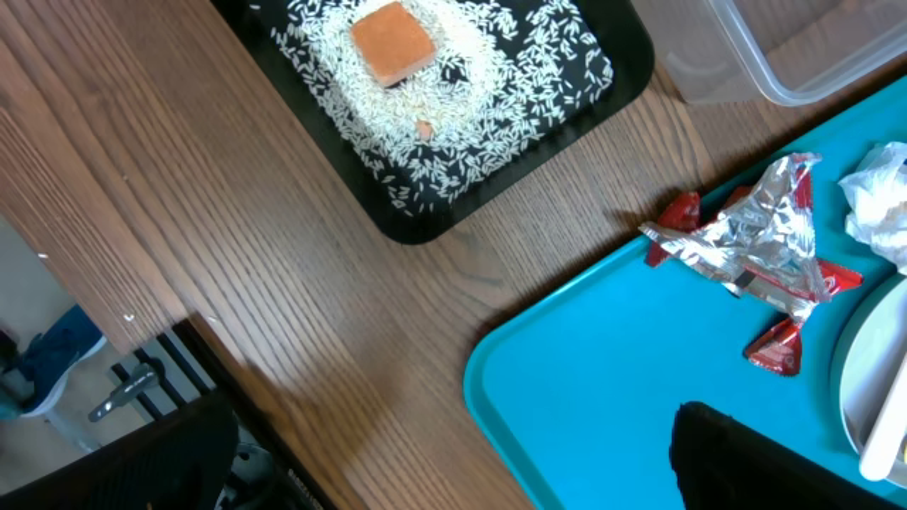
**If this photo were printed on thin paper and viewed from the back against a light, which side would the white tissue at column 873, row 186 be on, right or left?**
left

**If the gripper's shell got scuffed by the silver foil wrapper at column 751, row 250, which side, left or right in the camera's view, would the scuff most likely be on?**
right

